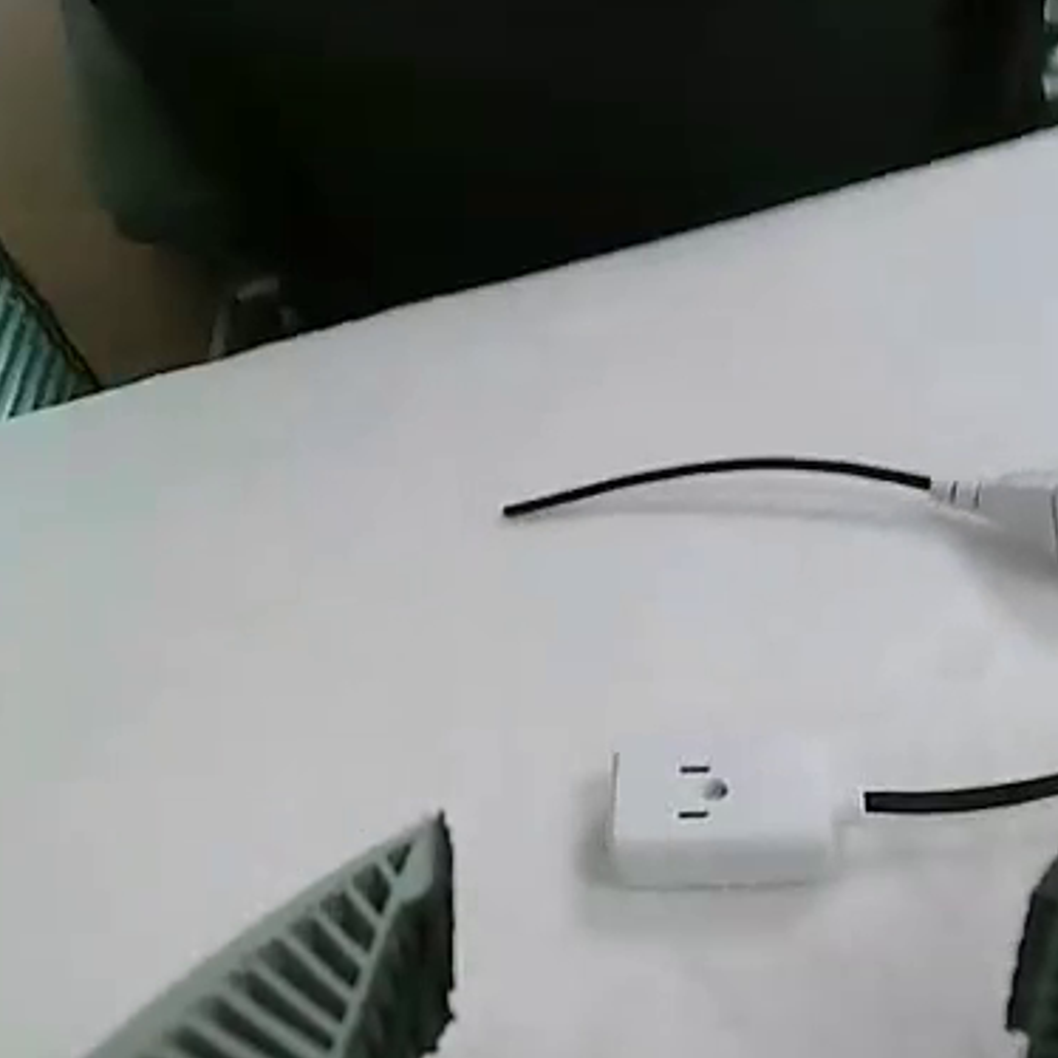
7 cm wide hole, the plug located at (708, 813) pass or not yes
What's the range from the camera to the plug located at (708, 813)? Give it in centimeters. 28.2
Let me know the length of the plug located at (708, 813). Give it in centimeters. 5.5
